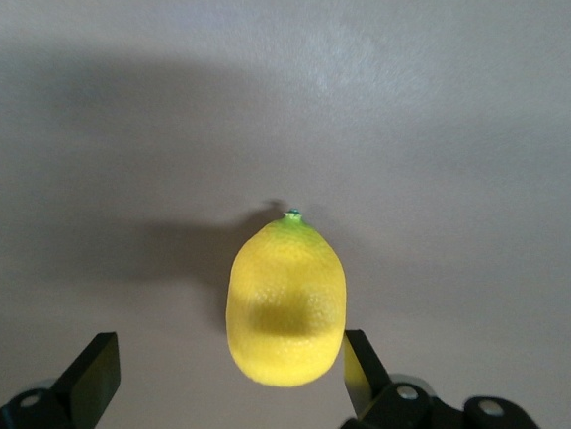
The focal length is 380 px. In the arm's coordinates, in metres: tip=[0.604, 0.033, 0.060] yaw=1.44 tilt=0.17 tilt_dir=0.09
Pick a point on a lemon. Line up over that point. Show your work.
Lemon: at (286, 287)
Where the gripper would land: (232, 309)
Error right in the image: about 0.025 m
Error up in the image: about 0.014 m
Image right, in the arm's axes = (cos(yaw), sin(yaw)) = (cos(1.44), sin(1.44)) = (0.130, 0.991)
Image up, in the arm's axes = (-sin(yaw), cos(yaw)) = (-0.991, 0.130)
Move = error right * image right + error up * image up = 0.025 * (0.130, 0.991) + 0.014 * (-0.991, 0.130) = (-0.011, 0.027) m
Goal = tip + move = (0.604, 0.033) + (-0.011, 0.027) = (0.593, 0.060) m
Length of the move = sqrt((-0.011)^2 + 0.027^2) = 0.029 m
Lined up to begin with (within 0.02 m)? 0.029 >= 0.02, so no
